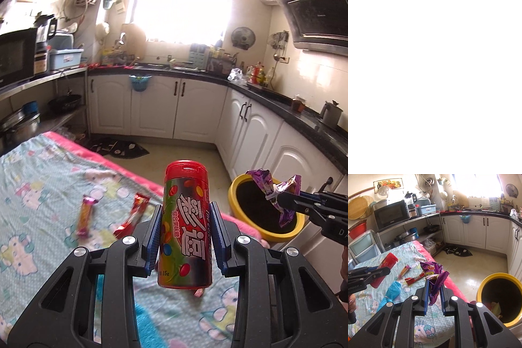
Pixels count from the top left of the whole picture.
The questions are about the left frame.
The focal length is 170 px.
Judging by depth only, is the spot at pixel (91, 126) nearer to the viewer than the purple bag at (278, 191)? nope
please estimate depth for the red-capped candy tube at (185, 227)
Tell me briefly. Close to 9.6 cm.
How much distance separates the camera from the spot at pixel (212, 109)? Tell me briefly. Maybe 137.6 cm.
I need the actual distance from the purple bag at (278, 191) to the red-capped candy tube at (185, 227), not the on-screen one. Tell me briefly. Estimated: 12.8 cm.
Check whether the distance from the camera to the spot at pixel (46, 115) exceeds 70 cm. yep
